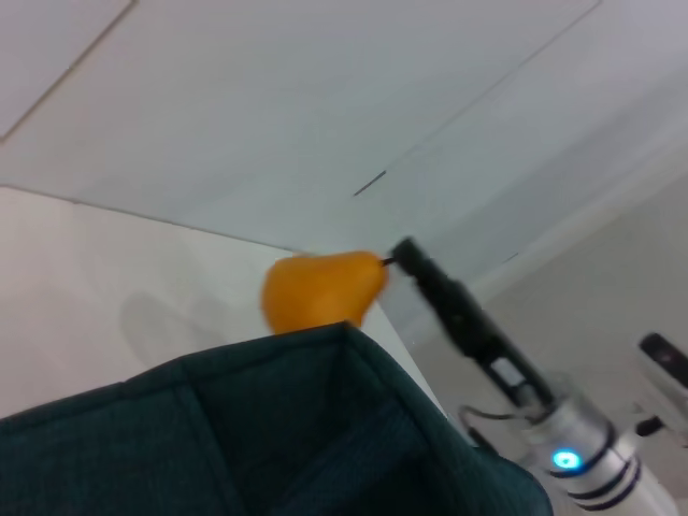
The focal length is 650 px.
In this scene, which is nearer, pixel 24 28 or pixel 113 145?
pixel 24 28

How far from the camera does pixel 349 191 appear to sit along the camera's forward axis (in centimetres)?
68.2

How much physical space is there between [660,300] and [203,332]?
4.183 ft

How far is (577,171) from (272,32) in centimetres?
73.5

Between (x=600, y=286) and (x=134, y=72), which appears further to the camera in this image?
(x=600, y=286)

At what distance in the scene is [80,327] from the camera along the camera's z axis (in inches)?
15.97

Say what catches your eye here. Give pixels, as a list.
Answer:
- pear (317, 294)

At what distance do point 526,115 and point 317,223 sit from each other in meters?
0.261

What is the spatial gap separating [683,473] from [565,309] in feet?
1.396

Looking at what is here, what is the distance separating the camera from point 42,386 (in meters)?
0.356

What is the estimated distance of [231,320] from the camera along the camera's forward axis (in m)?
0.554

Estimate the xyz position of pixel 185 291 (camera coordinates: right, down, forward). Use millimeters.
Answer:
(-121, 24, 523)

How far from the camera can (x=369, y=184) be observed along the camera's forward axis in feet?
2.267

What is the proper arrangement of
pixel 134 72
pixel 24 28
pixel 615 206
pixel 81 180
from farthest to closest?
pixel 615 206 > pixel 81 180 > pixel 134 72 > pixel 24 28

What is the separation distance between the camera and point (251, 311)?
0.590 meters

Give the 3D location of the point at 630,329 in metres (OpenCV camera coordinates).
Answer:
(0.664, 0.155, 1.498)

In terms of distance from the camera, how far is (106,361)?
1.337 ft

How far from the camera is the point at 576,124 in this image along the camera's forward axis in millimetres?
835
